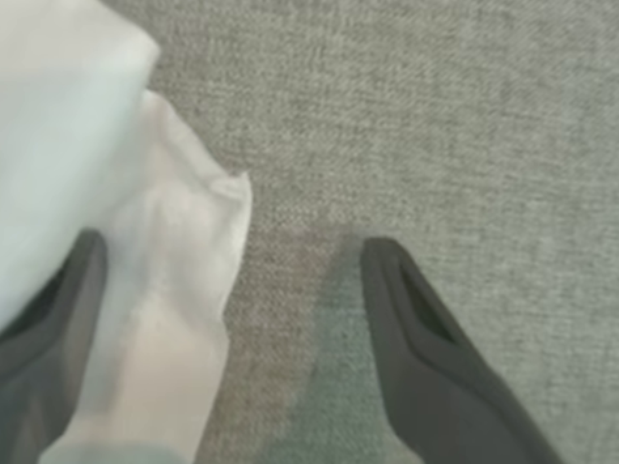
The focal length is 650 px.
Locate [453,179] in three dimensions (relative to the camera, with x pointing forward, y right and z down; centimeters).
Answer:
(11.4, 2.4, -0.9)

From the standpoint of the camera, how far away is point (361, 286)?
0.357 feet

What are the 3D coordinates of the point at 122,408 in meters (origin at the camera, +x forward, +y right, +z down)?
(0.092, -0.027, 0.026)

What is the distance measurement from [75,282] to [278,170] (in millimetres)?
37

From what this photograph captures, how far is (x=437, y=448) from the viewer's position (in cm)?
8.2

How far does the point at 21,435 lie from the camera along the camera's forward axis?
6.8 cm

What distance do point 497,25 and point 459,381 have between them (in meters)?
0.07

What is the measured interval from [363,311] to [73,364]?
0.159 feet

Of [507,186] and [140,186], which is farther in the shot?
[507,186]

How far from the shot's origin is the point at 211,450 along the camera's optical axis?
0.10 meters

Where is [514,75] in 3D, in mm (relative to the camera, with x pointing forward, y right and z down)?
(118, 36, -28)

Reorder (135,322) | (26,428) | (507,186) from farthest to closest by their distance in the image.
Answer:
(507,186), (135,322), (26,428)

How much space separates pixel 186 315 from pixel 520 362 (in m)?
0.06

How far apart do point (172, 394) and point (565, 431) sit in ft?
0.24

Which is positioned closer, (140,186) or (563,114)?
(140,186)

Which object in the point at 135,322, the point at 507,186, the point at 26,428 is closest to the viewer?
the point at 26,428

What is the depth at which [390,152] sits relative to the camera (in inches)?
4.32

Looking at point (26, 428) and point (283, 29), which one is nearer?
point (26, 428)

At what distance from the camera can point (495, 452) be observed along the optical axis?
73mm

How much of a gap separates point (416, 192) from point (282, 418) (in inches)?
1.71

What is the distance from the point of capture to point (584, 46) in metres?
0.12

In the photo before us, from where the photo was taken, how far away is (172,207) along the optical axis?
9.1 cm

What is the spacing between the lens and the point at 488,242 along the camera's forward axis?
117mm
